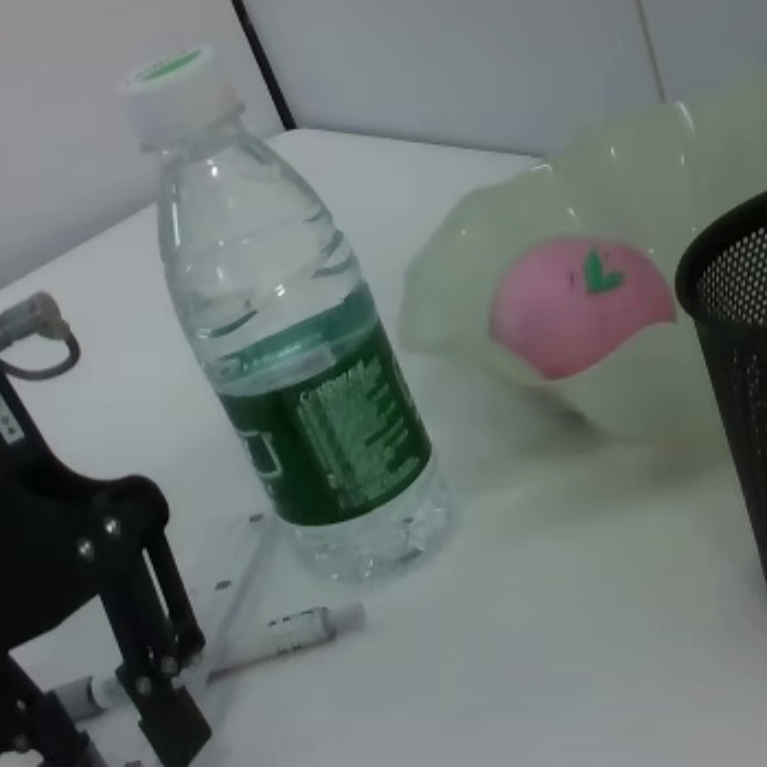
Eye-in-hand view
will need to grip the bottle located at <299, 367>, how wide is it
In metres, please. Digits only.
0.058
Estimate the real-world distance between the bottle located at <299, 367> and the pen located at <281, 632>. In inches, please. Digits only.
3.5
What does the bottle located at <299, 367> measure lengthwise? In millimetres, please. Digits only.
178
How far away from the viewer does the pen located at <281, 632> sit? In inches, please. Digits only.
17.2
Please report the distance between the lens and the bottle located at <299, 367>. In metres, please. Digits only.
0.409
